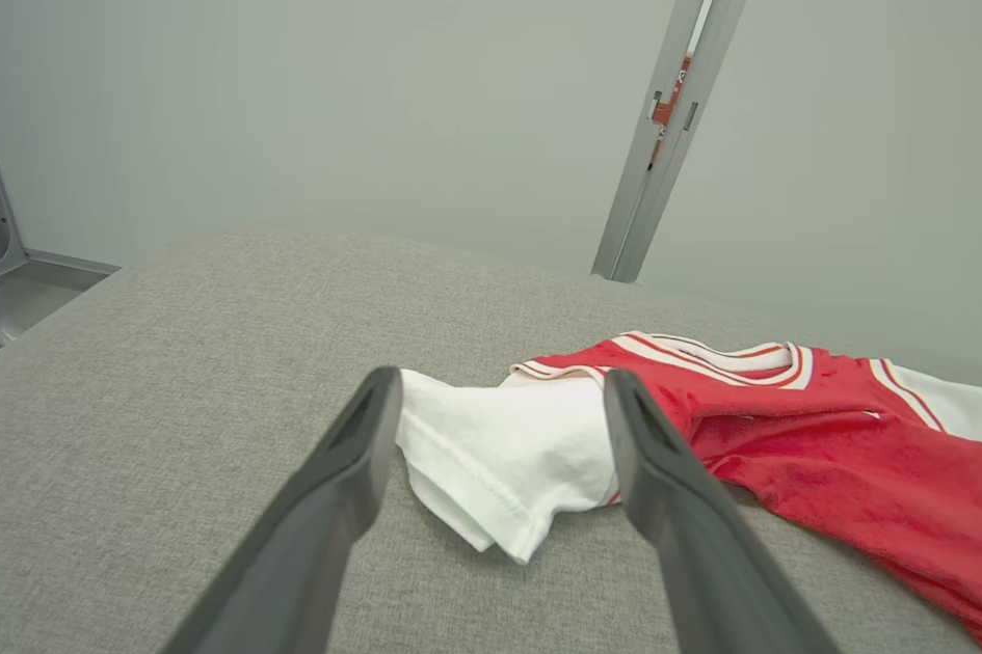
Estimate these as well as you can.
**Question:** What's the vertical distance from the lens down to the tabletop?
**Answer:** 7.7 inches.

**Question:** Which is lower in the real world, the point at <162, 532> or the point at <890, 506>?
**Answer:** The point at <162, 532>.

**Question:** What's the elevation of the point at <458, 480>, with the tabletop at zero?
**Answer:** 1.2 inches.

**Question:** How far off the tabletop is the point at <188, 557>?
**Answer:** 0.0 inches.

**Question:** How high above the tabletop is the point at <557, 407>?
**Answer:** 2.0 inches.

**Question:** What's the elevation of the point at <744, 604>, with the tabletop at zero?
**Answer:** 5.5 inches.

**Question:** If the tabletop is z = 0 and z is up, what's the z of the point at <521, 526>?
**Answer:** 0.9 inches.

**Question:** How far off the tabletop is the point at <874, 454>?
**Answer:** 0.6 inches.

